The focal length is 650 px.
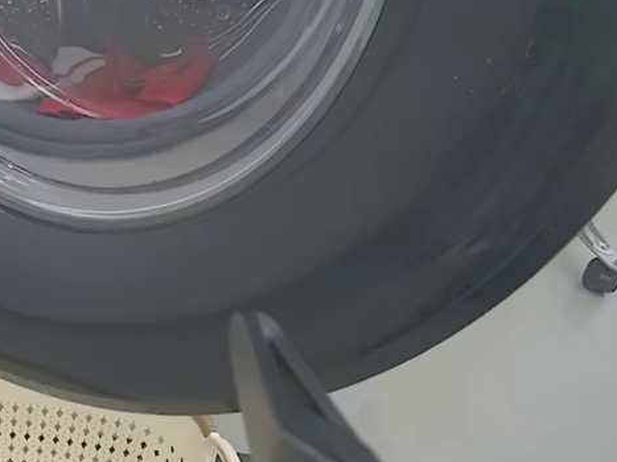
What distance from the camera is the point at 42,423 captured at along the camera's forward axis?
0.466 meters

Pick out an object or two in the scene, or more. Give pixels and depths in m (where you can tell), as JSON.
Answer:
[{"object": "washing machine door", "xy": [523, 91]}, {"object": "clothes", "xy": [114, 91], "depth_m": 0.395}]

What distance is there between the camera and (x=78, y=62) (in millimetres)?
391

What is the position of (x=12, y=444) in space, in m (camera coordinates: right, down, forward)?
(-0.221, 0.167, 0.462)

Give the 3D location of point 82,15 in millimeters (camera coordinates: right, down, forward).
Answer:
(-135, -133, 380)

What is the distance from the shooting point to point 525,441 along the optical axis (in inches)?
30.67

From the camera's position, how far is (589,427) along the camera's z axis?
0.841 meters

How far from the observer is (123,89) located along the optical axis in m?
0.395

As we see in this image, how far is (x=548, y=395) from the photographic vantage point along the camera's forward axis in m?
0.861

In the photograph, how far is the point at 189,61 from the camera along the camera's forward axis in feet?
1.305

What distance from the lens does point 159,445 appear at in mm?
474
